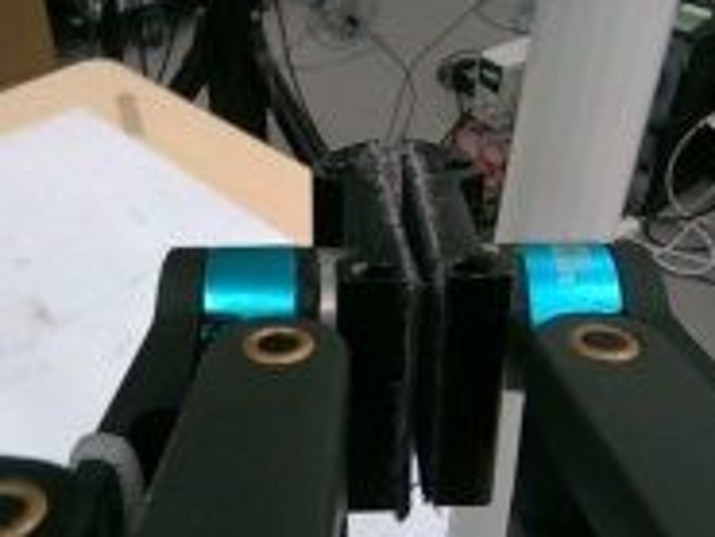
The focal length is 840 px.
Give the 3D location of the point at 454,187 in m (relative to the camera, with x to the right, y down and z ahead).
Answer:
(0.012, -0.010, 0.107)

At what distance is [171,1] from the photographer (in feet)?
6.751

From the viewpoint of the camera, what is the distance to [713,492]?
5.8 cm

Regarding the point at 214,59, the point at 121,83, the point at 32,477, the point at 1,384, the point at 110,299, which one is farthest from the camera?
the point at 214,59

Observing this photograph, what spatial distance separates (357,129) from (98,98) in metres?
1.248

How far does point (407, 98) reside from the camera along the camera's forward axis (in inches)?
76.34

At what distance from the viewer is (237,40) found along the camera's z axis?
1420mm

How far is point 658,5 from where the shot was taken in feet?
0.372

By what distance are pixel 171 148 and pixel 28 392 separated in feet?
0.742

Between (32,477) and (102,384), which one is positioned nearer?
(32,477)

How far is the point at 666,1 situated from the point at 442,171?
0.038 m

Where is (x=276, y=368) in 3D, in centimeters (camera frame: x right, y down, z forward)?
(-0.7, 0.9, 7.2)

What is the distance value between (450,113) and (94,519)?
6.174ft

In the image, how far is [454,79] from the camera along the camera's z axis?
1.934 metres

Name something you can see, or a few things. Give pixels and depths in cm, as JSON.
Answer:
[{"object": "ribbed white post", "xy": [616, 32], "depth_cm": 11.4}]

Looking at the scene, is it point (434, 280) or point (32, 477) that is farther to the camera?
point (434, 280)

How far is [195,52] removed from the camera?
1463 millimetres

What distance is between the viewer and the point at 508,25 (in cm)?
224.3
